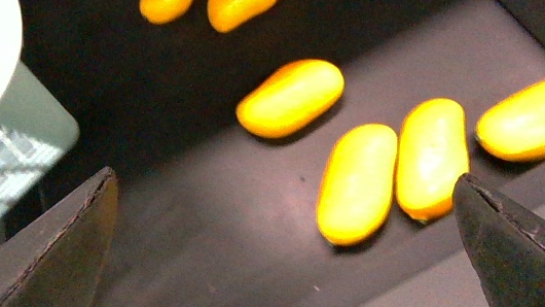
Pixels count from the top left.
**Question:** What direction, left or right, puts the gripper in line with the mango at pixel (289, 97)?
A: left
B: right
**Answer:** B

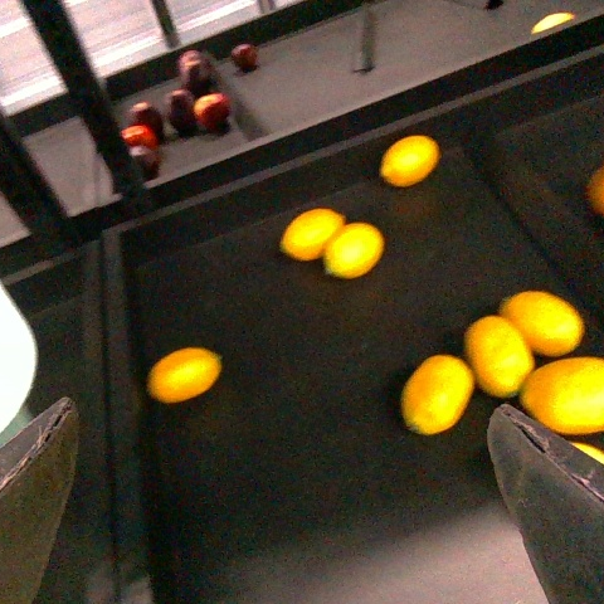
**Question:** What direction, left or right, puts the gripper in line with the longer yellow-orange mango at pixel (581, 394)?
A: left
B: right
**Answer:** B

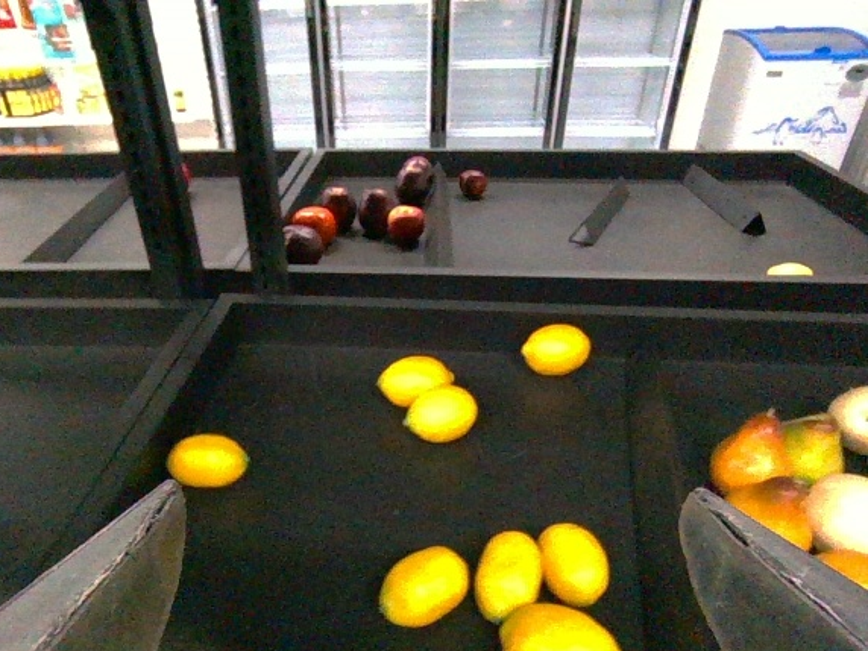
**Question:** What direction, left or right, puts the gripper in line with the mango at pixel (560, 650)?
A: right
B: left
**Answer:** A

